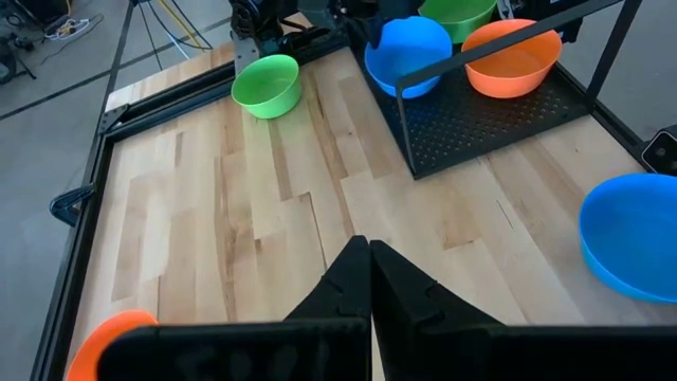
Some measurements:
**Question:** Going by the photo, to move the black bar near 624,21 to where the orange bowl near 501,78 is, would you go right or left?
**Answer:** Left

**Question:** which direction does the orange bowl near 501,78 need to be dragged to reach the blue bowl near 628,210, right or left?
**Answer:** Right

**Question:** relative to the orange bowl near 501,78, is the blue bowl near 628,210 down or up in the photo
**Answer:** Down

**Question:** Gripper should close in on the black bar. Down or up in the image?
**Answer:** Up

